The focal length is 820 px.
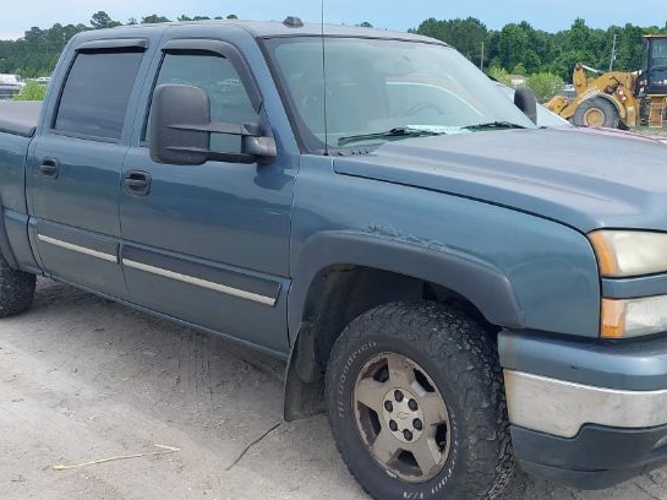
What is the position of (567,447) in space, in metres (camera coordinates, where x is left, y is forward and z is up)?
(-0.76, 2.64, -0.64)

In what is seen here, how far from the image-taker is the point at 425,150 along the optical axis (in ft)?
10.9

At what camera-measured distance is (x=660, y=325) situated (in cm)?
259

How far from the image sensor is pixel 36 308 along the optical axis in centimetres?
609

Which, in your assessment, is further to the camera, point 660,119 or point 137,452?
point 660,119

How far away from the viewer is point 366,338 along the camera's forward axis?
3.13 m

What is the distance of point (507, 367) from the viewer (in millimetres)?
2700

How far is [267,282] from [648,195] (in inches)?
63.0

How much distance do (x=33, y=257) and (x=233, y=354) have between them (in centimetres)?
137

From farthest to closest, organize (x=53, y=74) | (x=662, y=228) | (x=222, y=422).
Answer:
(x=53, y=74) → (x=222, y=422) → (x=662, y=228)

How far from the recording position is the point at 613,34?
250 feet

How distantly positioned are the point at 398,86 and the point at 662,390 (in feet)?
6.56

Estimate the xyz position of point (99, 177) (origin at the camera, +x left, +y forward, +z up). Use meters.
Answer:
(1.22, 4.34, 0.38)

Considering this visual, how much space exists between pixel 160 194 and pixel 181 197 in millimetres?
169

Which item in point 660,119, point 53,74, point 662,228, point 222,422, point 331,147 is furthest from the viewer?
point 660,119

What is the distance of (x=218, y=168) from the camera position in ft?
12.1

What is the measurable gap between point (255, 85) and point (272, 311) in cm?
100

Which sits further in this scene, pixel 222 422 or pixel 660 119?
pixel 660 119

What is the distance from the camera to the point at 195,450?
12.6 ft

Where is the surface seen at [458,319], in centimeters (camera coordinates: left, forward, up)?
(-45, 296, -25)

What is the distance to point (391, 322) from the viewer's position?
3.05 meters

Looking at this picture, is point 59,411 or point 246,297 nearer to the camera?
point 246,297

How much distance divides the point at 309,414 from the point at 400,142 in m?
1.25
